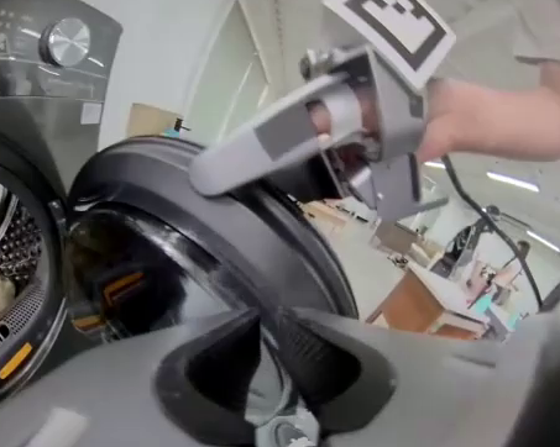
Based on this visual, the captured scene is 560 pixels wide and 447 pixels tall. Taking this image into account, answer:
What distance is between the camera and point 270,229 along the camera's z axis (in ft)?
0.412

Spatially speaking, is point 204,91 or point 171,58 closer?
point 171,58

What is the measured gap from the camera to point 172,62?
97.8cm

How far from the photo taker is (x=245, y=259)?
0.391 feet

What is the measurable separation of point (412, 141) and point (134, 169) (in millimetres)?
201

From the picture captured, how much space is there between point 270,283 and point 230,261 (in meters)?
0.028

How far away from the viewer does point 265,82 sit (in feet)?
13.124

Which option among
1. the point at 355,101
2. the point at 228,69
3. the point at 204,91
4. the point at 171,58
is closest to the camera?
the point at 355,101

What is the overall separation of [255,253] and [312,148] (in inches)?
3.04

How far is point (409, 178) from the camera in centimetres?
13.2

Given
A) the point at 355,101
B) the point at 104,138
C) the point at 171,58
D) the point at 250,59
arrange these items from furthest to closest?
the point at 250,59
the point at 171,58
the point at 104,138
the point at 355,101

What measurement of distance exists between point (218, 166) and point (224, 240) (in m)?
0.050

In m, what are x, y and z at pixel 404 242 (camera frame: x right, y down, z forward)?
(2.797, 0.433, 3.812)

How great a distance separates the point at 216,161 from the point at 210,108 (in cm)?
271.6

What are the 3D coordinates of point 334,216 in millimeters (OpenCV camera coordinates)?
(860, -106, 2908)

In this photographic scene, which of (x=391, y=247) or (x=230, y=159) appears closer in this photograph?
(x=230, y=159)

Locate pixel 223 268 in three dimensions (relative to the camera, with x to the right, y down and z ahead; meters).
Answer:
(-0.035, 0.028, 0.111)

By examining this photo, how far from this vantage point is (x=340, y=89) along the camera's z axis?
3.99 inches

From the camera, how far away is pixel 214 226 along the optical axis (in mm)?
121

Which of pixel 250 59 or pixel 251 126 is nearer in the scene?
pixel 251 126

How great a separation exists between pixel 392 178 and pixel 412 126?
0.041 metres

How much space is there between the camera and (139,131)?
101.9cm

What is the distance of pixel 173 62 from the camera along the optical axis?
99.2cm
